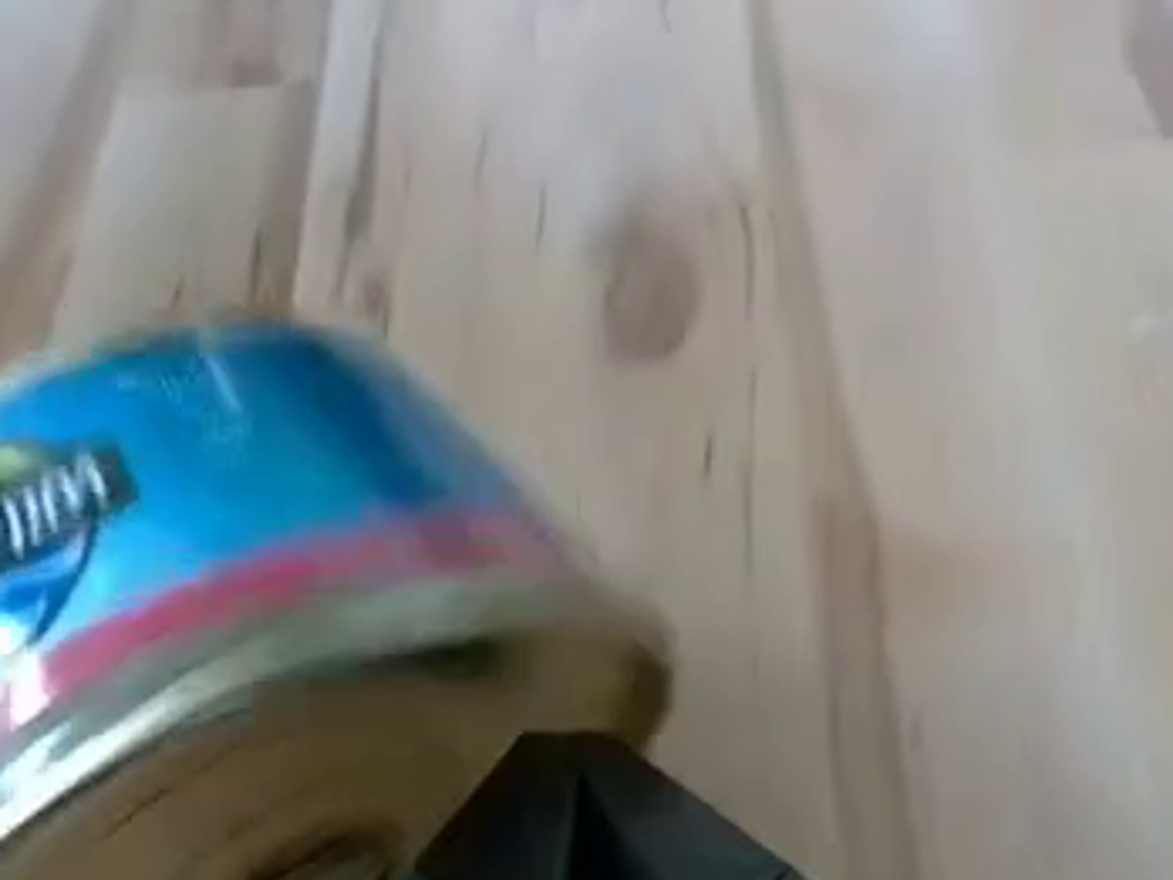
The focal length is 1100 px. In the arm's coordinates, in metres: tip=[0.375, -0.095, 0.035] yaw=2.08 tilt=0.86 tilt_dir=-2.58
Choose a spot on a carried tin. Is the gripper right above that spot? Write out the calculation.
Carried tin: pixel (203, 615)
Spot straight below the gripper: (575, 785)
Gap right in the image: about -0.027 m
Gap up in the image: about 0.000 m
Image right, in the arm's axes = (cos(yaw), sin(yaw)) = (cos(2.08), sin(2.08)) = (-0.487, 0.873)
Image up, in the arm's axes = (-sin(yaw), cos(yaw)) = (-0.873, -0.487)
Move = gap right * image right + gap up * image up = -0.027 * (-0.487, 0.873) + 0.000 * (-0.873, -0.487) = (0.013, -0.024) m
Target = tip + move = (0.375, -0.095) + (0.013, -0.024) = (0.388, -0.119) m
Distance to move = sqrt(0.013^2 + (-0.024)^2) = 0.027 m
Lined up (within 0.02 m)? 0.027 >= 0.02, so no
